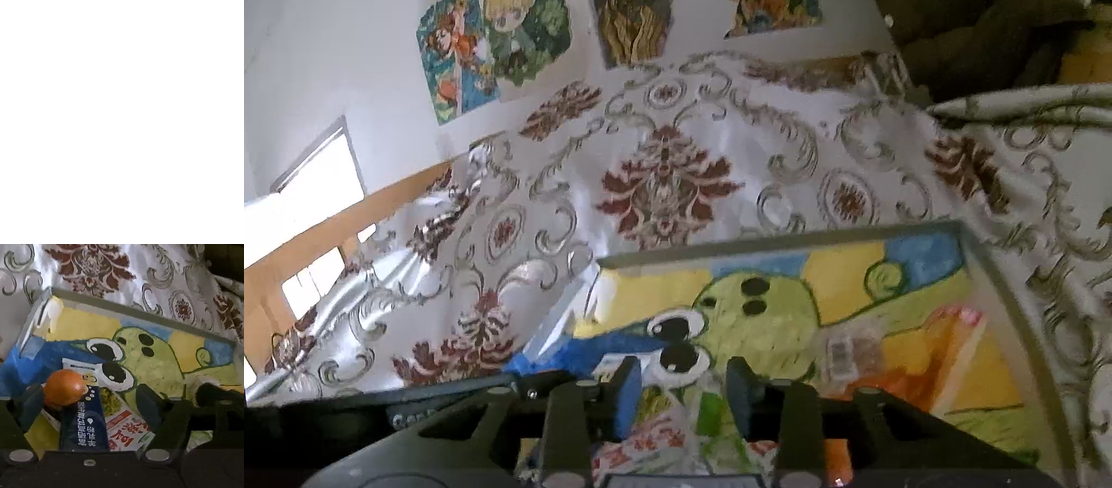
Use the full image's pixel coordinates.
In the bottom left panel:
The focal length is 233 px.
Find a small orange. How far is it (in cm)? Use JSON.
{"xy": [63, 387], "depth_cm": 19.1}
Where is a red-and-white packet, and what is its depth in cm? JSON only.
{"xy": [127, 432], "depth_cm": 19.6}
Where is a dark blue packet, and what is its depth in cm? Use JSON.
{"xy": [84, 425], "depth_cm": 18.2}
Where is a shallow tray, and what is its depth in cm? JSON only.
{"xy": [118, 307], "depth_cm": 35.9}
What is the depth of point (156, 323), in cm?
36.9
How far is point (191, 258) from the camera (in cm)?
52.6
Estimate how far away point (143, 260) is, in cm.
45.7
